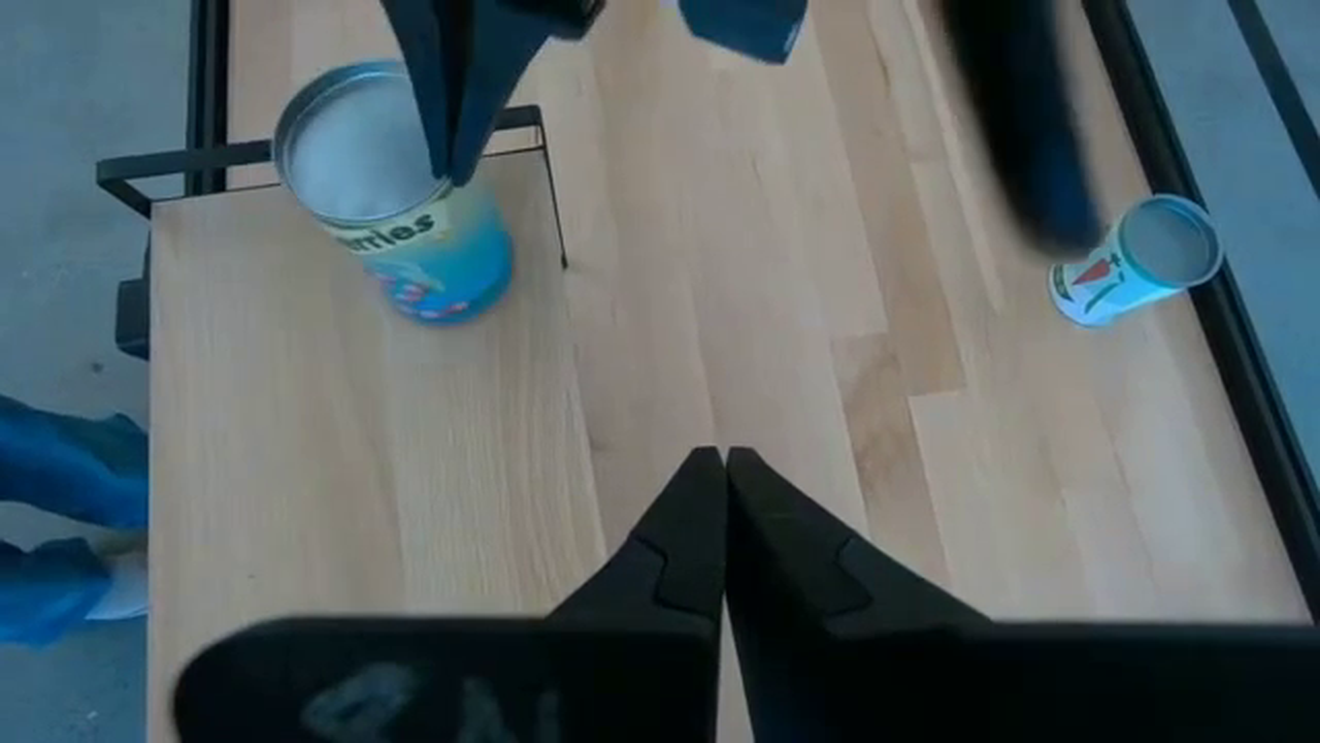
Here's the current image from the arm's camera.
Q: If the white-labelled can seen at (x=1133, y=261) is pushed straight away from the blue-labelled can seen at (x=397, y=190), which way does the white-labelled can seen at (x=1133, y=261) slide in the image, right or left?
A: right
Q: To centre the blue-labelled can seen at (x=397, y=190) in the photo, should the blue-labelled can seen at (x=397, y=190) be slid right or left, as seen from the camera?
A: right
